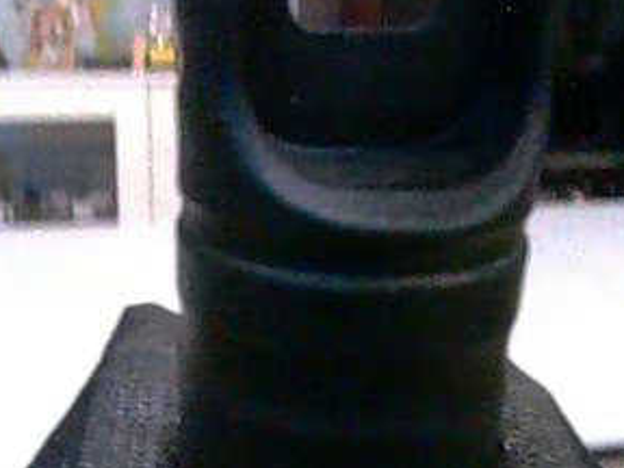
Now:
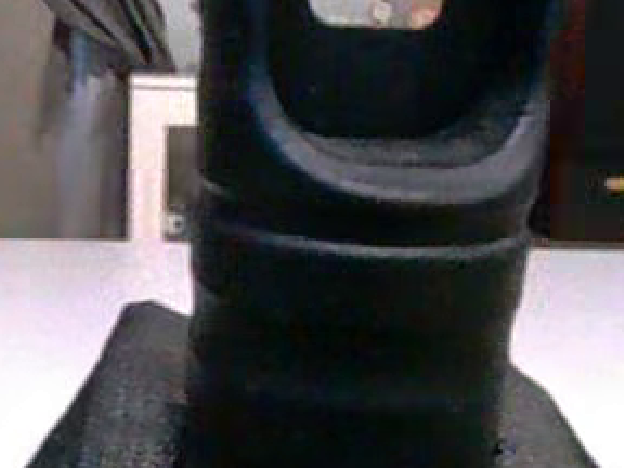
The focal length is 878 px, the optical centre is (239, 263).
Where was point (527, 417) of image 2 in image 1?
on the gripper
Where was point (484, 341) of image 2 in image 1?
on the gripper
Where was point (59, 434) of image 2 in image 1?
on the gripper
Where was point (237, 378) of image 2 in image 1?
on the gripper
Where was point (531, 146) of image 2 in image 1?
on the gripper
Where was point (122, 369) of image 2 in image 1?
on the gripper
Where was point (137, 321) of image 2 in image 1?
on the gripper
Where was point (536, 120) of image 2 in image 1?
on the gripper
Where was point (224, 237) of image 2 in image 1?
on the gripper
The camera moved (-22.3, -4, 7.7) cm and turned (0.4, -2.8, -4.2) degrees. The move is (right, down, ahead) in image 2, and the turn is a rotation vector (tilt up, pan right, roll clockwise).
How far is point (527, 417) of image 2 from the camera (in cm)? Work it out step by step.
Same point in image 1: it moves with the camera, so can't triangulate
Estimated depth ≈ 7.5 cm
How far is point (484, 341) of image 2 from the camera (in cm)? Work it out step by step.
Same point in image 1: it moves with the camera, so can't triangulate
Estimated depth ≈ 6.1 cm
